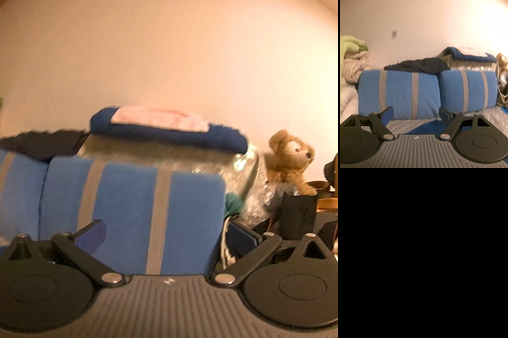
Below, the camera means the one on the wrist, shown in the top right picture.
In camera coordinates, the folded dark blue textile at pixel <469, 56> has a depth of 66.7 cm.
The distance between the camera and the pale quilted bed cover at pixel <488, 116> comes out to 55.2 cm.
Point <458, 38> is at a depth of 87.5 cm.
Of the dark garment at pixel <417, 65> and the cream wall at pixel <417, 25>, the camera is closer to the dark garment.
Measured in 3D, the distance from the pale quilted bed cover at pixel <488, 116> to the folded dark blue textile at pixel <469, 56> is 47.2 cm.
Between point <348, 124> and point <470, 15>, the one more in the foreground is point <348, 124>.
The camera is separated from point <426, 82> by 60.4 cm.
